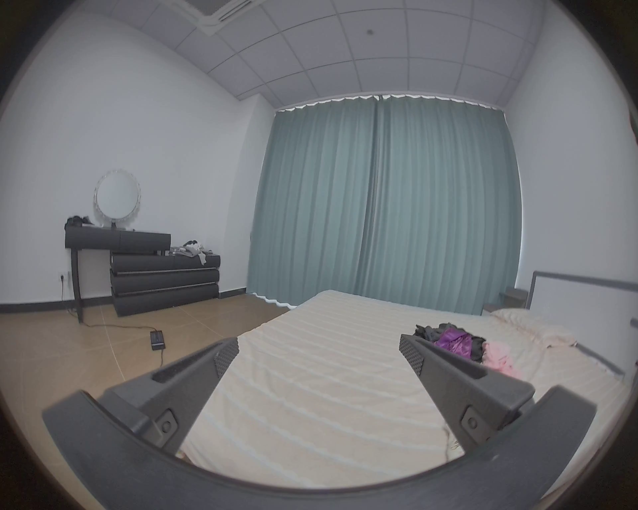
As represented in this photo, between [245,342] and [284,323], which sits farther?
[284,323]

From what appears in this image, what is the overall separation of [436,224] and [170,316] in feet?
8.947

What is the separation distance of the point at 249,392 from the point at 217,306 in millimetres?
1736

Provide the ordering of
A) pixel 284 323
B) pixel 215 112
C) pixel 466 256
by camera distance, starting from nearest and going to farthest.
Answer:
pixel 284 323
pixel 466 256
pixel 215 112

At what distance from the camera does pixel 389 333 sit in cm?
79.5

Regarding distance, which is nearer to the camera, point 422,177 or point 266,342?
point 266,342

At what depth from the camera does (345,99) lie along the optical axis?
6.070 feet

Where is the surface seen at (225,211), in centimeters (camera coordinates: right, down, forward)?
(-113.4, -53.8, 191.8)

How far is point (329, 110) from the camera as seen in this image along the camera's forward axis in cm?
193.5

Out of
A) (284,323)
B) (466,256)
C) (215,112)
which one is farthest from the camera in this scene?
(215,112)

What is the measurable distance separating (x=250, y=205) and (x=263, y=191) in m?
0.273

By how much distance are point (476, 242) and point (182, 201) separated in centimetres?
321.3

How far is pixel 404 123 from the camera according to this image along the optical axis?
62.78 inches

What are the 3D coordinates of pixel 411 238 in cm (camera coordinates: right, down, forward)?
(94.6, -16.9, 160.4)

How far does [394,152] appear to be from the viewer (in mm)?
1649

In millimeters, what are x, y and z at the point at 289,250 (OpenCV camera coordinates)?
(-359, -57, 2140)

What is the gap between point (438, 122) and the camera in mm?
1452

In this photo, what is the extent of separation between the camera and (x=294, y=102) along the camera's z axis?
208.5 centimetres

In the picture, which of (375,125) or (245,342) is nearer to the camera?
(245,342)

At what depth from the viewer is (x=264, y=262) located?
2.273 m

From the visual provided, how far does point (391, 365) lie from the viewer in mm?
534

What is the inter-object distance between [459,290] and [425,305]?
0.389 meters

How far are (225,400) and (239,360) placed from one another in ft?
0.573
